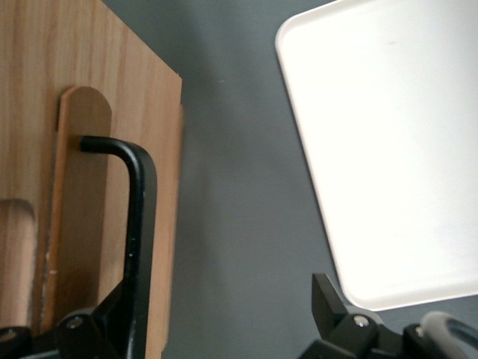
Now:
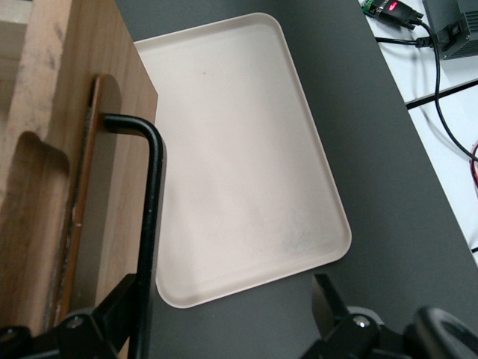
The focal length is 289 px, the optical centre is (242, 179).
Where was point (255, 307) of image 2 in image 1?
[452, 319]
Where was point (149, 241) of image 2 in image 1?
moved
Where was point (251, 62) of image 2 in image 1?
[457, 22]
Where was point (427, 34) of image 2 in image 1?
out of view
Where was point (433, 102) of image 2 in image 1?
out of view
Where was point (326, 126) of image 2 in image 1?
out of view
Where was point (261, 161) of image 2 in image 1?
[465, 152]
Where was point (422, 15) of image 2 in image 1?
out of view
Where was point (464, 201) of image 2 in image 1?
out of view
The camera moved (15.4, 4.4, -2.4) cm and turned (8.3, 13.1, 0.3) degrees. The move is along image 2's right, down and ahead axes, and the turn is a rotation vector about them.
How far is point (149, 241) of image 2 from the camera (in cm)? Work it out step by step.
In image 1: it moved, so can't triangulate
Estimated depth ≈ 13.6 cm
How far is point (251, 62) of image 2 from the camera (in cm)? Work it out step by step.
In image 1: (457, 22)
Lens distortion: small
Without the rotation = (457, 22) rotated by (-8.3, -13.1, -0.3) degrees = (358, 87)
Parallax in x = 358 - 251 = 107 px
Pixels from centre = 358 - 242 = 116 px
Depth = (focal length · move right - pixels from centre · move ahead) / parallax = (289 · 15.4 - 116 · (-2.4)) / 107 = (4450.6 - (-278.4)) / 107 = 4729 / 107 = 44.2 cm
